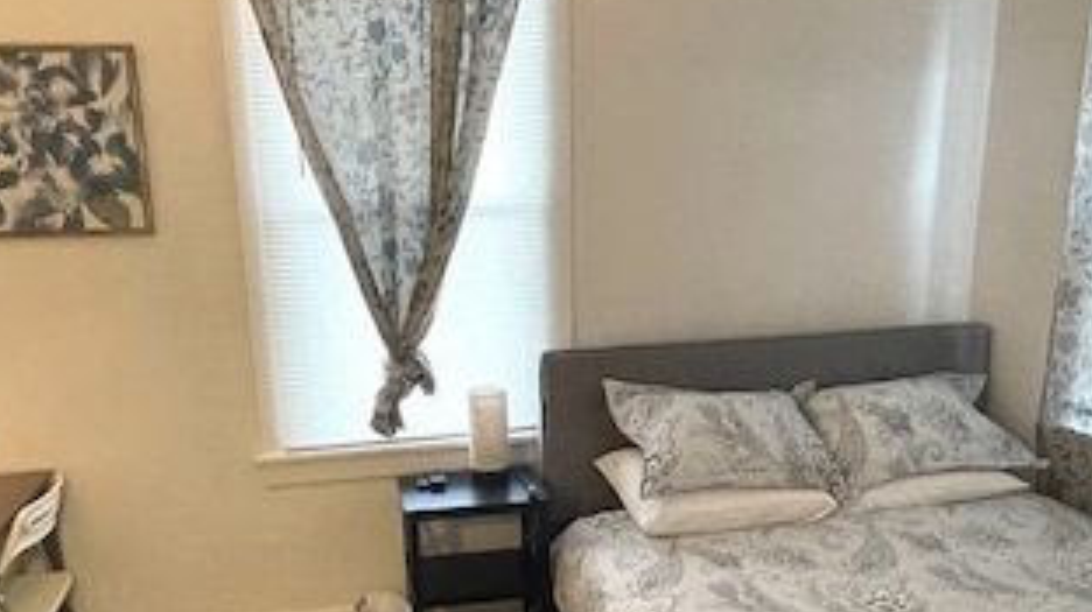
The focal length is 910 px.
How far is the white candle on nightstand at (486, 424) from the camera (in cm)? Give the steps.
Endpoints: (488, 386), (490, 473)
Actual size ≈ 27.2 cm
Apparent size = √((490 − 488)² + (473 − 386)²) = 87 px
Depth = focal length × actual size / apparent size = 910 × 27.2 / 87 = 284.5 cm
